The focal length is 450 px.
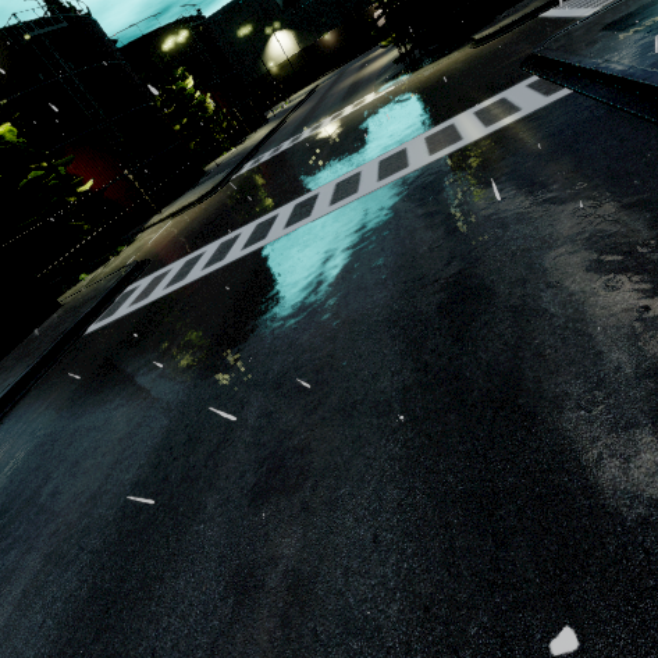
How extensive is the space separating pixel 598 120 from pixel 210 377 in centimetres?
769

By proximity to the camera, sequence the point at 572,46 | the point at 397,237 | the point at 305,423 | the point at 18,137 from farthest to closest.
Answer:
the point at 18,137, the point at 572,46, the point at 397,237, the point at 305,423

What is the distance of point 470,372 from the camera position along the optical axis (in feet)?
14.0

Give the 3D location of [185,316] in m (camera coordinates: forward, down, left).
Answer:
(10.32, -0.32, 3.17)

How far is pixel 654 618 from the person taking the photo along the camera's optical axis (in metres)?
2.30

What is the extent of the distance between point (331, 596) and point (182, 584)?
1634 millimetres

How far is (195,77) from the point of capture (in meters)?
44.7

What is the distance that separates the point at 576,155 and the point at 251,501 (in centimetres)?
658

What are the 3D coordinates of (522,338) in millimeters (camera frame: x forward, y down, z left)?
(4227, 89, -1898)

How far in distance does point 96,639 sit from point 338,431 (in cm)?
276

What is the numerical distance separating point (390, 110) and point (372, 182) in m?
8.52

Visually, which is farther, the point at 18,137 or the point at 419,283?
the point at 18,137

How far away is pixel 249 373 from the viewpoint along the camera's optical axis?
21.9 feet

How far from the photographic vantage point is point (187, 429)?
6424 mm

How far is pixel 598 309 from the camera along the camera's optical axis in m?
3.96

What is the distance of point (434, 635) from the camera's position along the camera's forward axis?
285cm

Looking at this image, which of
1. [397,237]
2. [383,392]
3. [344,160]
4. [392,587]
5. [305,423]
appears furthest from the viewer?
[344,160]

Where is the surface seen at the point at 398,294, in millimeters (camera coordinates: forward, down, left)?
(6115, -498, -980)

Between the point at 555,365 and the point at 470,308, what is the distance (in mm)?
1398

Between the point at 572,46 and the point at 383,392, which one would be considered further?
the point at 572,46

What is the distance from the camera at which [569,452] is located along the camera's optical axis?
10.4 ft

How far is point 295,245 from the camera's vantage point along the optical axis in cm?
1016

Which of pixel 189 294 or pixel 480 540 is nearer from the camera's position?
pixel 480 540
